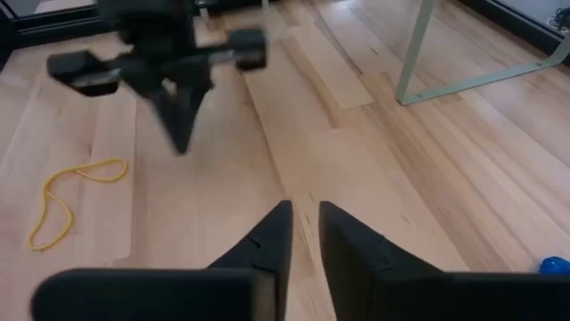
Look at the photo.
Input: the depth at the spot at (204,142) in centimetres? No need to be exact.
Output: 31
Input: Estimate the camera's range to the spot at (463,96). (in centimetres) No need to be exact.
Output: 33
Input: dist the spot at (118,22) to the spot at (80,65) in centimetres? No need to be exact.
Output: 5
